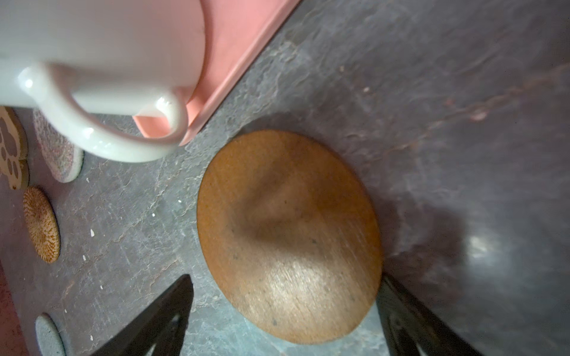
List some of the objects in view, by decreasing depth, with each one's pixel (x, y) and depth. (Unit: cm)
- speckled round coaster: [64, 160], 21.8 cm
- pink tray: [237, 31], 10.8 cm
- round wooden coaster: [289, 234], 10.1 cm
- white ceramic mug: [69, 60], 6.8 cm

